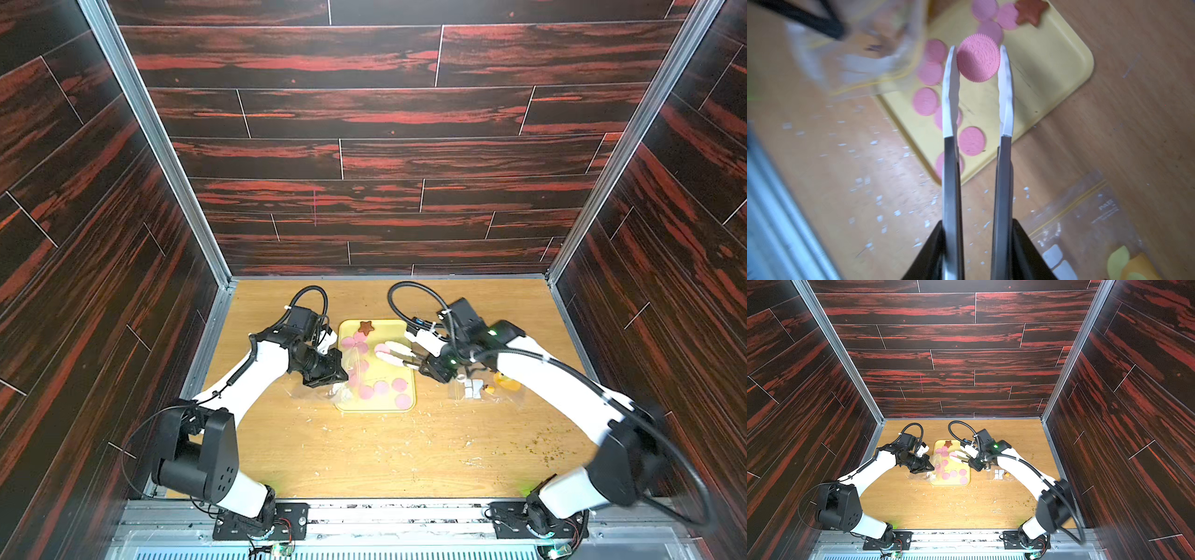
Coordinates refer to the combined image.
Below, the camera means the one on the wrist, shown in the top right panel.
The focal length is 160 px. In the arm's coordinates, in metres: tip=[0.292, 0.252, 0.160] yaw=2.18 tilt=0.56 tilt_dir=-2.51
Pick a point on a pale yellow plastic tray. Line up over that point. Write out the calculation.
Pale yellow plastic tray: at (1049, 60)
Going straight down, the gripper lands at: (975, 183)
Error right in the picture: about 0.118 m
Error up in the picture: about 0.183 m
Picture right, in the arm's axes = (cos(yaw), sin(yaw)) = (cos(2.18), sin(2.18)) = (-0.572, 0.820)
Picture up, in the arm's axes = (-sin(yaw), cos(yaw)) = (-0.820, -0.572)
Move = error right * picture right + error up * picture up = 0.118 * (-0.572, 0.820) + 0.183 * (-0.820, -0.572) = (-0.218, -0.008) m
Goal = tip + move = (0.292, 0.252) + (-0.218, -0.008) = (0.074, 0.244) m
Distance to move = sqrt((-0.218)^2 + (-0.008)^2) = 0.218 m
Lined up already (within 0.02 m)? 0.218 >= 0.02, so no
